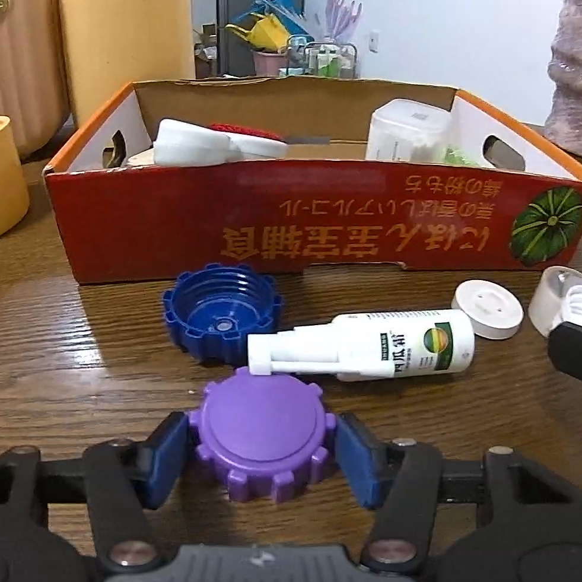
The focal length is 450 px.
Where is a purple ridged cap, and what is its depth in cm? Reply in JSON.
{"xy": [263, 442], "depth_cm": 14.7}
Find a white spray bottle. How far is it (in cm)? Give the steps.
Location: (373, 344)
Edge pixels: (359, 313), (363, 379)
Span in the image = √((363 − 359)² + (379 − 313)²) = 66 px
Actual span ≈ 2.7 cm
Depth = focal length × actual span ÷ span in the image = 450 × 2.7 ÷ 66 = 18.4 cm
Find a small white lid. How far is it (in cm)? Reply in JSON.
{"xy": [489, 308], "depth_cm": 21.5}
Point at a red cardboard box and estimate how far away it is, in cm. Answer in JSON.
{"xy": [326, 234], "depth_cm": 22.9}
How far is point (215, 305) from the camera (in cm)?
21.7
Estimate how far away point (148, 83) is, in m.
0.36
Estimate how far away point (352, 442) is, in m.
0.13
